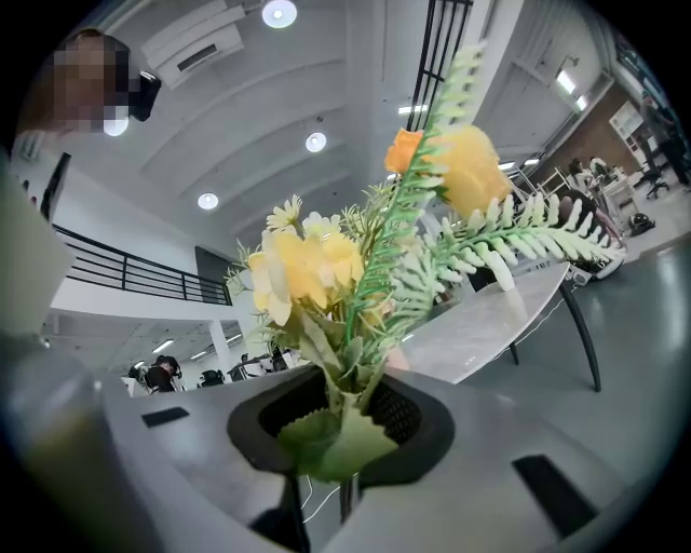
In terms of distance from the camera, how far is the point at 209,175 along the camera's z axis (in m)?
2.940

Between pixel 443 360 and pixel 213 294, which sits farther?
pixel 213 294

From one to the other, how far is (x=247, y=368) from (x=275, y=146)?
522.3 cm

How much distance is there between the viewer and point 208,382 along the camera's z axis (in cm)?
152.7

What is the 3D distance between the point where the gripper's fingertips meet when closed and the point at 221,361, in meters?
4.186

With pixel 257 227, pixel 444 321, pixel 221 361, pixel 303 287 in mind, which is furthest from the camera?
pixel 257 227

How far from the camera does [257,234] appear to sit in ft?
18.484

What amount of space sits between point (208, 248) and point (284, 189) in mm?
2996

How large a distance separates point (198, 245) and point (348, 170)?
5.222 m

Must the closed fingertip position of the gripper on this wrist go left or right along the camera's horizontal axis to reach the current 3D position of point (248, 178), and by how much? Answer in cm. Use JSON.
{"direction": "left", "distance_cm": 272.5}

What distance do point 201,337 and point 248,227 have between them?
3941 millimetres

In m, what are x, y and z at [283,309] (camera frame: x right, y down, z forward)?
(-0.040, 0.018, 0.099)

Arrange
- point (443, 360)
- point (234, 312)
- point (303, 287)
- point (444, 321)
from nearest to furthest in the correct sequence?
point (303, 287)
point (443, 360)
point (444, 321)
point (234, 312)

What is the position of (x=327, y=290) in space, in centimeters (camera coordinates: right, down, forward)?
(-1.2, 0.6, 10.3)

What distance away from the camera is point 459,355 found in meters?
0.427

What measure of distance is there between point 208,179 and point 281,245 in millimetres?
5173

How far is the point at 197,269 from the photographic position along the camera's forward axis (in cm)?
338.4

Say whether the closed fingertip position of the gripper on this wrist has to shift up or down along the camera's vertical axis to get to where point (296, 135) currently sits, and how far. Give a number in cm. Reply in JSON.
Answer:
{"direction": "up", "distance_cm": 385.1}

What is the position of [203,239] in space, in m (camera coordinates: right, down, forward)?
(-4.100, -1.192, 3.734)

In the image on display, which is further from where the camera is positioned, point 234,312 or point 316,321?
point 234,312

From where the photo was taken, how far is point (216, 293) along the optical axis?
12.098 ft

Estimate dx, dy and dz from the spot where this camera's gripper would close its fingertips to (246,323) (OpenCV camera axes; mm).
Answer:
(-2592, 1068, 3703)

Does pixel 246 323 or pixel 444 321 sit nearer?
pixel 444 321

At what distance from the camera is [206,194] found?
2.675m

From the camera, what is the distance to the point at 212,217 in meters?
3.999

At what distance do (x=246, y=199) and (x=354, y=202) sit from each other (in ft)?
13.101

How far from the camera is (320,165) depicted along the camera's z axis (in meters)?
4.510
